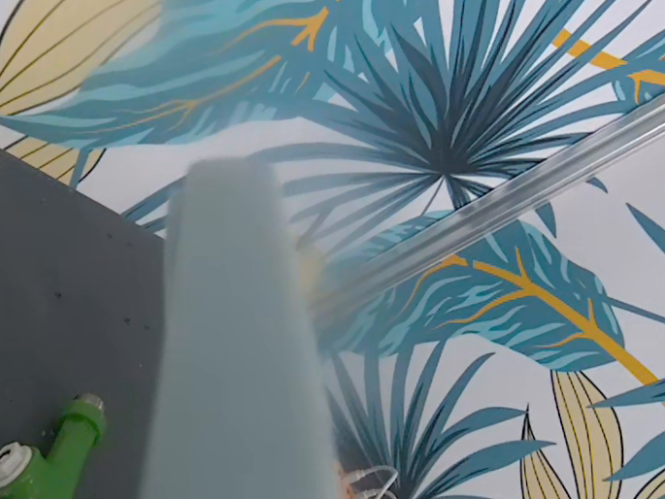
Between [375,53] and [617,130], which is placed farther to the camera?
[617,130]

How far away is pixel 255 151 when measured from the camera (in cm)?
61.9

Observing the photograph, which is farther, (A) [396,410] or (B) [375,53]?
(A) [396,410]

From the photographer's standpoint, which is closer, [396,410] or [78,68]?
[78,68]

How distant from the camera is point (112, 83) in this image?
0.486 m

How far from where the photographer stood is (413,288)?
883 millimetres

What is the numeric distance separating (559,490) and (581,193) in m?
0.324

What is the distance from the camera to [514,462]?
769 mm

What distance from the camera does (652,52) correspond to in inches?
29.37

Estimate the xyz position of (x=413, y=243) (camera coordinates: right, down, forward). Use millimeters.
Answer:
(95, -4, 871)

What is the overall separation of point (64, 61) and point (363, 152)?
0.328 metres

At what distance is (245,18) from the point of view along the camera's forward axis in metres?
0.495

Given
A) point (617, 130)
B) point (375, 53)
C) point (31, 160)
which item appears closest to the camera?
point (31, 160)

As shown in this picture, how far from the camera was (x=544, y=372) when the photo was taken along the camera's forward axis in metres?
0.787

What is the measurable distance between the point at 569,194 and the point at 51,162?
602 millimetres

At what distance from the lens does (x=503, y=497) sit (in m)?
0.761

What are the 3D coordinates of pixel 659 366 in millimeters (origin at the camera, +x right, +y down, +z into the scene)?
(333, 119, 746)

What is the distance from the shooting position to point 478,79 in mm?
672

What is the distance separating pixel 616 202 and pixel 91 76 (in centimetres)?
61.1

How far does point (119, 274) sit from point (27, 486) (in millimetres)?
214

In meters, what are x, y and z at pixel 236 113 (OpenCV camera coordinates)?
(-0.087, -0.109, 0.568)

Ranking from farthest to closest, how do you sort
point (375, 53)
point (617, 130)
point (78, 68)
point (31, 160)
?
point (617, 130) → point (375, 53) → point (31, 160) → point (78, 68)

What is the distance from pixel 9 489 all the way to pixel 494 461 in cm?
61.5
